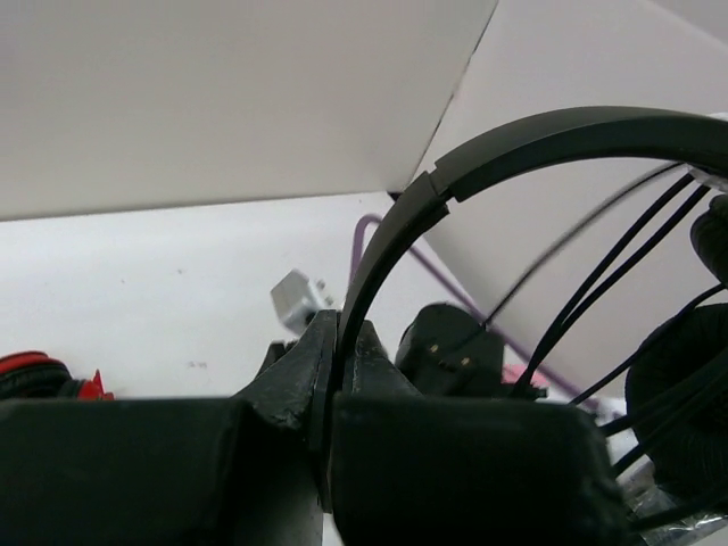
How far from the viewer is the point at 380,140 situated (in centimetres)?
91.7

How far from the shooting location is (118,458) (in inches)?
1.24

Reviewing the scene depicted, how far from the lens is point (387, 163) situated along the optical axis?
0.989 metres

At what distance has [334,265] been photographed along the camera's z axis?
832 mm

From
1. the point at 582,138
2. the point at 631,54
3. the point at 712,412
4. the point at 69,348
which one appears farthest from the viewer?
the point at 631,54

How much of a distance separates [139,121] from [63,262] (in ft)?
0.748

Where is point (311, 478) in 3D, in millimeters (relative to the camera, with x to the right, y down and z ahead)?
(-9, 33, 73)

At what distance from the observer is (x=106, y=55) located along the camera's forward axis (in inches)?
21.32

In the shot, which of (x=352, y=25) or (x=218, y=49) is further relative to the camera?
(x=352, y=25)

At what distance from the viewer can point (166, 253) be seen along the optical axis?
0.708 metres

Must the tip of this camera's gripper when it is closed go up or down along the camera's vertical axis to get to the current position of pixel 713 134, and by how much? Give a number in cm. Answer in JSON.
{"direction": "up", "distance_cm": 4.4}

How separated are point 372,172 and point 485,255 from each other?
304 millimetres

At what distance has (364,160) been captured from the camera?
94.4 centimetres

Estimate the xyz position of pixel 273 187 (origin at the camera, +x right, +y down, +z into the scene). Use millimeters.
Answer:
(-176, -175, 869)

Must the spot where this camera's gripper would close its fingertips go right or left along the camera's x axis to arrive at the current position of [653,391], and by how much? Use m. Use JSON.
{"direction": "right", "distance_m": 0.113}

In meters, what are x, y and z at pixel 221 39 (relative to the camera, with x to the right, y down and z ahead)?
(-0.193, -0.321, 0.597)

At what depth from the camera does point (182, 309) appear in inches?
25.59

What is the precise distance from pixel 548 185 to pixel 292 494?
0.829m

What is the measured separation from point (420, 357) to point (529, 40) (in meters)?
0.697

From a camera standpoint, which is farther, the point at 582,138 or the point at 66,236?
the point at 66,236

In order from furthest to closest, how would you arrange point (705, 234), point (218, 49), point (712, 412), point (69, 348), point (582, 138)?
1. point (218, 49)
2. point (69, 348)
3. point (712, 412)
4. point (705, 234)
5. point (582, 138)

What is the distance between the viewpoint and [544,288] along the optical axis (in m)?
0.839

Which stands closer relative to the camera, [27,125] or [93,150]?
[27,125]

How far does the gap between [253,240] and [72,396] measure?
41.2 cm

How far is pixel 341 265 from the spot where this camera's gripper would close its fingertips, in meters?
0.693

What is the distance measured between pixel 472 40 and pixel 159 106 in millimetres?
569

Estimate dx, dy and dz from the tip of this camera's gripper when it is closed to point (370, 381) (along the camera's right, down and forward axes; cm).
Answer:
(0.7, 0.4, -6.1)
